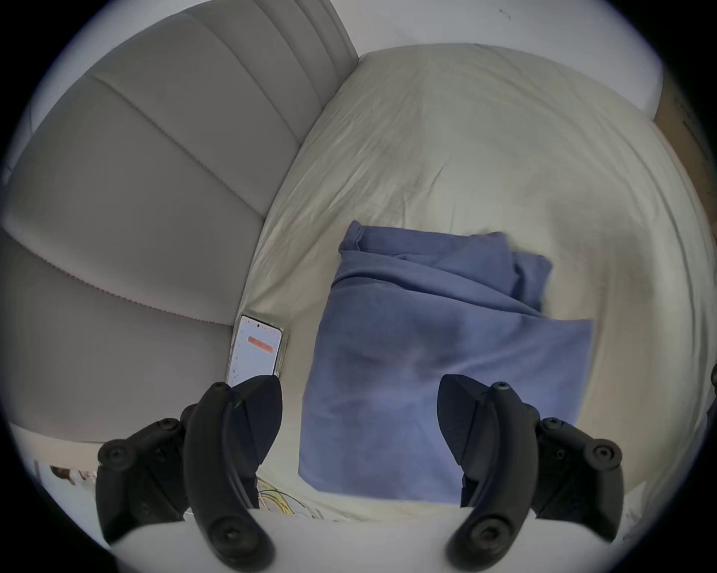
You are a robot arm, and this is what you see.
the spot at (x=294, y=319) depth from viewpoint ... 21.9 cm
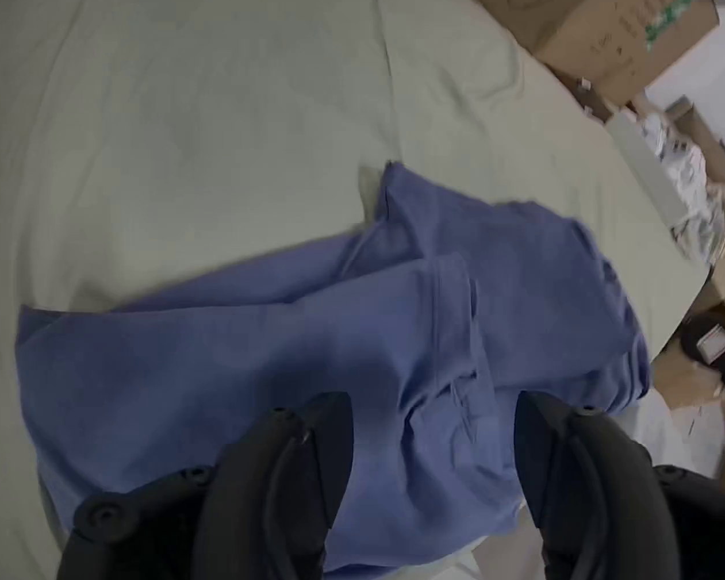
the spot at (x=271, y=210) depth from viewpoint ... 19.2 cm
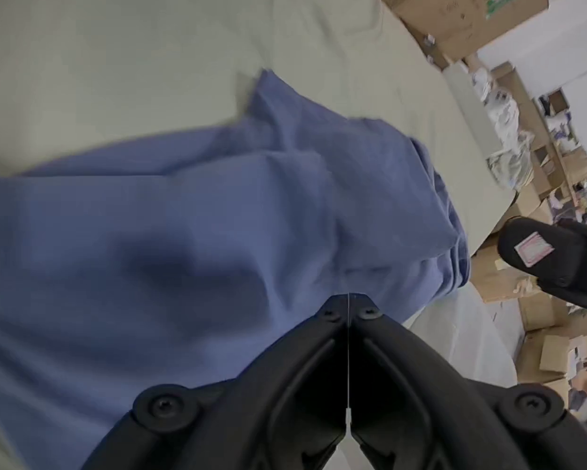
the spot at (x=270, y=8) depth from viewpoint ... 22.8 cm
